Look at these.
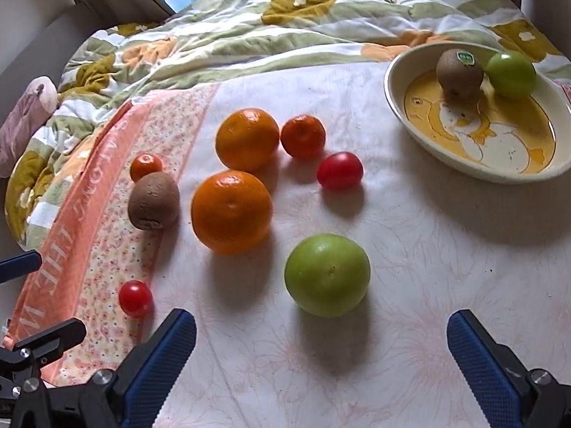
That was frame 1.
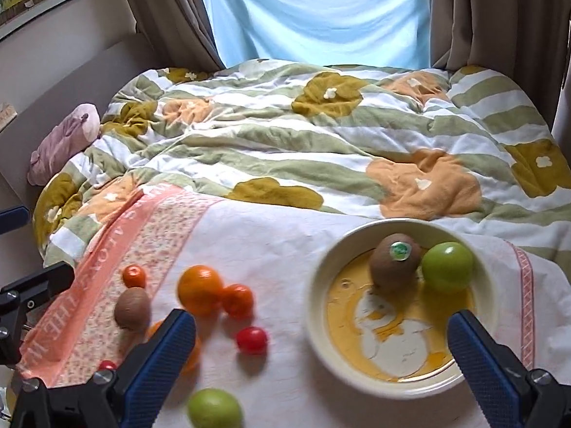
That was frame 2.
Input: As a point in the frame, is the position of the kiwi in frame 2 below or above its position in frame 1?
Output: Below
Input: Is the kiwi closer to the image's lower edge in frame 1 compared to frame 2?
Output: No
